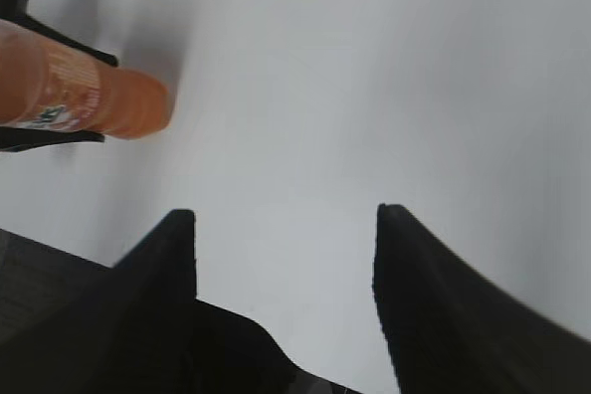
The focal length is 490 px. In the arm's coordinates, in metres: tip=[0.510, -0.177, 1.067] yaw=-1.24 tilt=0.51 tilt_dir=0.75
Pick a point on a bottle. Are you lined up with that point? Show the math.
Bottle: pixel (31, 81)
Where the gripper would land: (357, 184)
Offset right in the image ≈ -0.172 m
Offset up in the image ≈ 0.066 m
Image right, in the arm's axes = (cos(yaw), sin(yaw)) = (cos(-1.24), sin(-1.24)) = (0.325, -0.946)
Image up, in the arm's axes = (-sin(yaw), cos(yaw)) = (0.946, 0.325)
Move = offset right × image right + offset up × image up = -0.172 × (0.325, -0.946) + 0.066 × (0.946, 0.325) = (0.007, 0.184) m
Goal = tip + move = (0.510, -0.177) + (0.007, 0.184) = (0.517, 0.007) m
Length of the move = √(0.007² + 0.184²) = 0.184 m
Lined up (within 0.02 m)? 0.184 ≥ 0.02, so no
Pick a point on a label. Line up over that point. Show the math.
Label: pixel (71, 98)
Where the gripper would land: (357, 184)
Offset right in the image ≈ -0.171 m
Offset up in the image ≈ 0.061 m
Image right, in the arm's axes = (cos(yaw), sin(yaw)) = (cos(-1.24), sin(-1.24)) = (0.325, -0.946)
Image up, in the arm's axes = (-sin(yaw), cos(yaw)) = (0.946, 0.325)
Move = offset right × image right + offset up × image up = -0.171 × (0.325, -0.946) + 0.061 × (0.946, 0.325) = (0.002, 0.182) m
Goal = tip + move = (0.510, -0.177) + (0.002, 0.182) = (0.512, 0.005) m
Length of the move = √(0.002² + 0.182²) = 0.182 m
Lined up to begin with (within 0.02 m)? 0.182 ≥ 0.02, so no
